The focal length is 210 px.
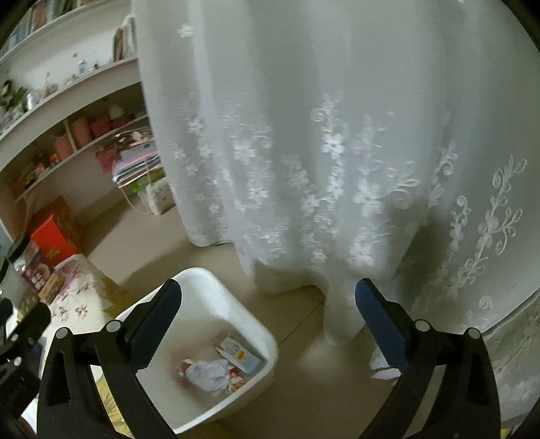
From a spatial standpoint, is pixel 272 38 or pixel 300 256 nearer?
pixel 272 38

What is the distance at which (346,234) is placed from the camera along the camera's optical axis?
246 millimetres

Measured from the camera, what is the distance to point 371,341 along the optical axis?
1.423 feet

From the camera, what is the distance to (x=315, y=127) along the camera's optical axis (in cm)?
28.6

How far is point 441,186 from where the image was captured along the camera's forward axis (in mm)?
201

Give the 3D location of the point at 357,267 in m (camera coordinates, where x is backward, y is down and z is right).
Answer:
(-0.238, 0.057, 0.105)

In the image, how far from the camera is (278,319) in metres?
0.520

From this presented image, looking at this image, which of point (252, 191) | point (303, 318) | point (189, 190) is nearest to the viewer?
point (252, 191)

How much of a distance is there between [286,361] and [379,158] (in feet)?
1.588

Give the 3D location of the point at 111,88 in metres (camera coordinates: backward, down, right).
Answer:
(-0.556, -0.523, -0.633)

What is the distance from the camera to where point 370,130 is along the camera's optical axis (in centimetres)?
14.9

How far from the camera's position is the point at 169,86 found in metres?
0.386

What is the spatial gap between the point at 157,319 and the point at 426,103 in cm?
21.0

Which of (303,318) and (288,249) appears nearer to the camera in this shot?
(288,249)

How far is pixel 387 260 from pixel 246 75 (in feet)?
0.931

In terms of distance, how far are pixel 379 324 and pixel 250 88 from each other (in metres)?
0.284

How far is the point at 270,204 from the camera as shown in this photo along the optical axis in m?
0.352

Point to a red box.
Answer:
(56,238)
